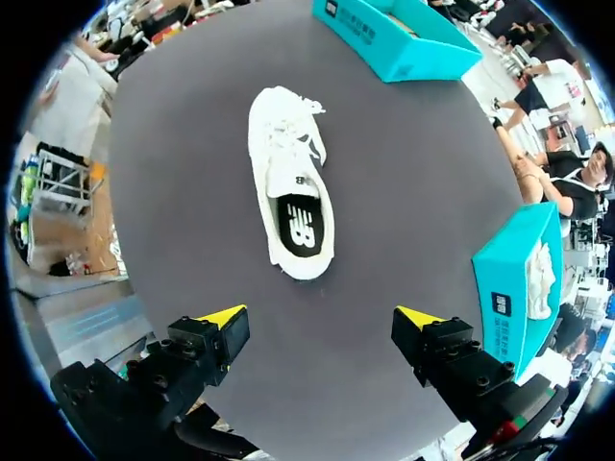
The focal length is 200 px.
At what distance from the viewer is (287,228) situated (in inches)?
9.82

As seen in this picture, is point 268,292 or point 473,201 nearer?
point 268,292

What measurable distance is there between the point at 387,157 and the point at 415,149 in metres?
0.067

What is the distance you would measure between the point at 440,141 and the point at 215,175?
1.416 feet

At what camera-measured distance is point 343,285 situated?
1.004 feet

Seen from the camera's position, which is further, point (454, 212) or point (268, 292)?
point (454, 212)

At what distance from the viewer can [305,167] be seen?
21.4cm

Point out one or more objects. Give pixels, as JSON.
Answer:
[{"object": "black insole", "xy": [300, 229]}]

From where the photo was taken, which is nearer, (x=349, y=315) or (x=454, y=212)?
(x=349, y=315)

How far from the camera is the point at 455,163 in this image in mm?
336

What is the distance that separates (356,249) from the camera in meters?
0.309

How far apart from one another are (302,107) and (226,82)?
21.9 cm

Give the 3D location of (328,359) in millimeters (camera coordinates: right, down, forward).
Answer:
(12, 212, 302)

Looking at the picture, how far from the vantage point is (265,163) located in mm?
219

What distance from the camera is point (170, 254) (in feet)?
0.896

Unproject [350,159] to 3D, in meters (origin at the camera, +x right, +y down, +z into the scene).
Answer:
(0.047, -0.124, 0.310)

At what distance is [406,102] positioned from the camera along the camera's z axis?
0.326 m

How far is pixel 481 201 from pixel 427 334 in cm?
43.4
